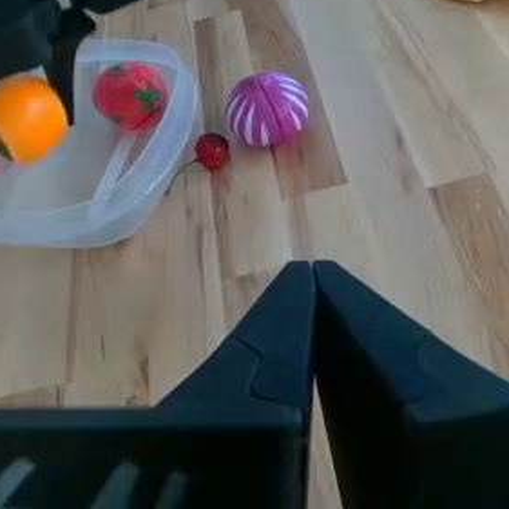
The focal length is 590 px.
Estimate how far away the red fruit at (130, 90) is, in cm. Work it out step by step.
Physical size ≈ 4.9 cm
Edge pixels: (130, 64), (130, 129)
Size in the image = 129 - 64 = 65 px
Depth = focal length * physical size / size in the image = 590 * 4.9 / 65 = 44.5 cm
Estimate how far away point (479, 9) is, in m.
0.465
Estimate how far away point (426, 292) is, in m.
0.314
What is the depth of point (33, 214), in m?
0.340
